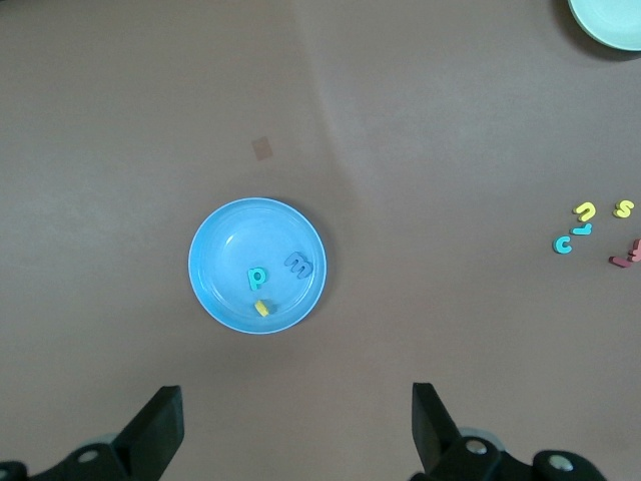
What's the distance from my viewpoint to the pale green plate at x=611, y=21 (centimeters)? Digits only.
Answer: 52.1
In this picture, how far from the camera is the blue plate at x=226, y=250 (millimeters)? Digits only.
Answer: 572
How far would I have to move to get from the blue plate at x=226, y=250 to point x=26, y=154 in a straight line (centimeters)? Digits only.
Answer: 32.7
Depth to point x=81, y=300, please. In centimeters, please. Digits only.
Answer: 59.2
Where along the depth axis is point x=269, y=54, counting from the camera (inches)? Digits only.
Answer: 21.3
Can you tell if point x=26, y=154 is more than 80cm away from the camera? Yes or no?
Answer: No.
